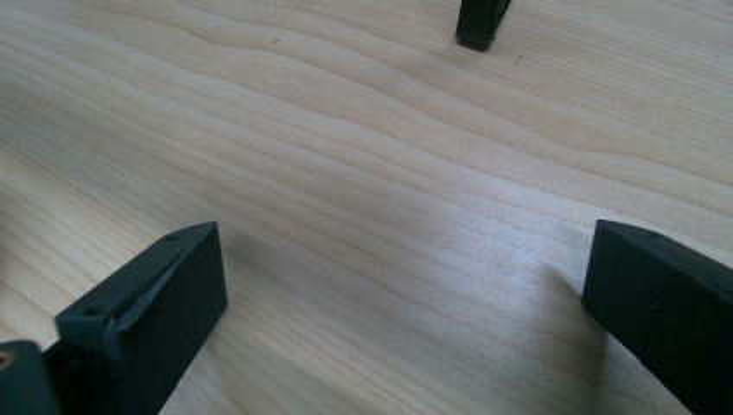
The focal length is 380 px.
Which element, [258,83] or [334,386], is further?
[258,83]

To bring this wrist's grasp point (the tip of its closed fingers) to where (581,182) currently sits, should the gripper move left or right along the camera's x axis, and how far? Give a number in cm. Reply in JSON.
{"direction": "right", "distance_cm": 4.6}

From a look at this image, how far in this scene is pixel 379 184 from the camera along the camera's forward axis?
9.4 centimetres

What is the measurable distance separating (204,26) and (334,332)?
10.4 centimetres

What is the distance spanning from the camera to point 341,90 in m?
0.107

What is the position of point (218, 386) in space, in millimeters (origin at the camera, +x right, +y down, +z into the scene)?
(-29, 35, 74)

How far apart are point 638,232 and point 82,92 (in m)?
0.142

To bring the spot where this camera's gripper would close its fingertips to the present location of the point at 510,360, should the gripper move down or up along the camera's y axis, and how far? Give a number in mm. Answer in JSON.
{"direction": "down", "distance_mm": 24}

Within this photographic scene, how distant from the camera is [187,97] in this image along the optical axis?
106 mm

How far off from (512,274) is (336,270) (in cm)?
3.9

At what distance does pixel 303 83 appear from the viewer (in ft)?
0.355

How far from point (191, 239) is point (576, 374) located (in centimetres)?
7.8

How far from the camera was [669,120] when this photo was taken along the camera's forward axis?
103 millimetres

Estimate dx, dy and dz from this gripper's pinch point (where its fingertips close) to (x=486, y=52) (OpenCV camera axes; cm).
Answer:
(2.8, -5.4, 0.2)

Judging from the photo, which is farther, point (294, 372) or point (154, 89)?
point (154, 89)

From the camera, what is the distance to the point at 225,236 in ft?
0.287

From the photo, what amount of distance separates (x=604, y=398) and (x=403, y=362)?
0.130 ft

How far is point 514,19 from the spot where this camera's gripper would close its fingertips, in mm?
79

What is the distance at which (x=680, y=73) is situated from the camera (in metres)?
0.111

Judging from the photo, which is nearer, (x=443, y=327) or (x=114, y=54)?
(x=443, y=327)

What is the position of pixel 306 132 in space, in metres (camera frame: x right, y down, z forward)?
(-0.016, -0.020, 0.101)

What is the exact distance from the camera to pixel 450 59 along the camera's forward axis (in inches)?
4.45

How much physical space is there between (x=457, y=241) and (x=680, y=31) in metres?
0.107

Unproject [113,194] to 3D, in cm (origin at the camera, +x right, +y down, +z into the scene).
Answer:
(-6.2, -0.3, 9.2)

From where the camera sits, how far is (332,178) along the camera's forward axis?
0.094m
